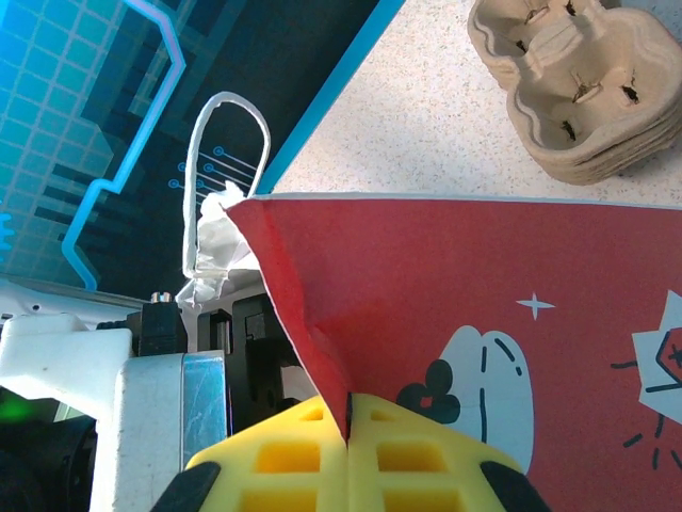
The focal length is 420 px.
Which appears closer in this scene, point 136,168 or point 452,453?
point 452,453

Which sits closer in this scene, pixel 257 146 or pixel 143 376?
pixel 143 376

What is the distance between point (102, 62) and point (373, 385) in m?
0.667

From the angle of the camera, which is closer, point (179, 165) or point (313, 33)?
point (313, 33)

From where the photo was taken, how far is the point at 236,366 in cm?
15.3

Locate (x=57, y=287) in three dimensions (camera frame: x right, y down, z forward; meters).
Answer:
(-0.294, 0.028, 0.426)

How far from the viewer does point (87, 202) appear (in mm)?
701

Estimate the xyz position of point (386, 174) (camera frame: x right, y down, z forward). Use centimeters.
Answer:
(5.7, -11.1, 54.1)

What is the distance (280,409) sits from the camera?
165mm

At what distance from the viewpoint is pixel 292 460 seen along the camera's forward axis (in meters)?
0.072

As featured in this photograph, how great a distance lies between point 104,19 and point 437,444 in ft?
2.251

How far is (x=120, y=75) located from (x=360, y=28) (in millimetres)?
380

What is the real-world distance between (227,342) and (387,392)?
3.07 inches

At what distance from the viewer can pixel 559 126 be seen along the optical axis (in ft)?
1.095

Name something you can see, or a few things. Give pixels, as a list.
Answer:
- paper bag (510, 277)

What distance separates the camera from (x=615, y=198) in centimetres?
34.1

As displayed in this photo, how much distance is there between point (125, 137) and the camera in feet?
2.157

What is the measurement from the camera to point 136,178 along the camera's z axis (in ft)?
2.322
